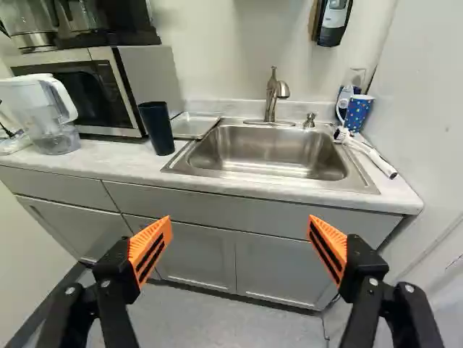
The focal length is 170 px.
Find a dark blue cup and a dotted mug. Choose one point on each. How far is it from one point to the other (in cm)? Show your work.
Dark blue cup: pixel (157, 128), depth ≈ 53.5 cm
Dotted mug: pixel (357, 111), depth ≈ 66.4 cm
Difference in the image plane ≈ 72.7 cm
Depth difference = 66.4 - 53.5 = 12.9 cm
Distance = √(difference in the image plane² + depth difference²) = √(72.7² + 12.9²) = 73.8 cm
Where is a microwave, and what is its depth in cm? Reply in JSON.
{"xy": [94, 91], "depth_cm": 57.9}
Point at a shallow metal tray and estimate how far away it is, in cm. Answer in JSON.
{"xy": [194, 125], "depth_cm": 79.3}
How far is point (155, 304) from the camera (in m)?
0.858
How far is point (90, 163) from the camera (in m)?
0.569
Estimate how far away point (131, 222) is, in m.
0.657
